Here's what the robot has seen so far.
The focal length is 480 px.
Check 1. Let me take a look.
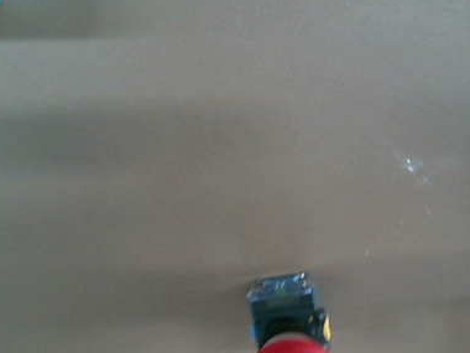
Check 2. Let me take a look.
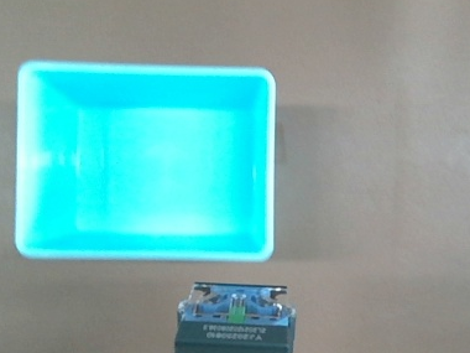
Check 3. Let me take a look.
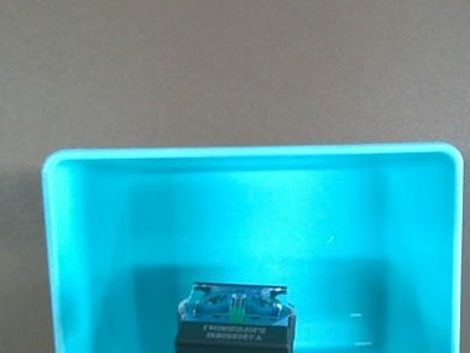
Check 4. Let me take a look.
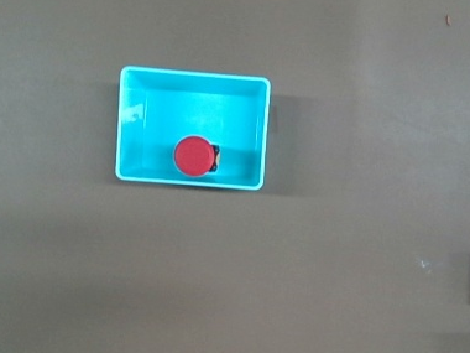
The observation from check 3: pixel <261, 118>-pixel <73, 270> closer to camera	pixel <73, 270>
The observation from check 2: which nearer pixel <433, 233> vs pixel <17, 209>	pixel <17, 209>
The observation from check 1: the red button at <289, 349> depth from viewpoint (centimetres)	20.1
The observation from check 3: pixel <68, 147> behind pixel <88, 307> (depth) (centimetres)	4.7
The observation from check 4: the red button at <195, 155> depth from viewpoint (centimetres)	46.3
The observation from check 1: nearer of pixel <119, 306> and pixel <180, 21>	pixel <180, 21>
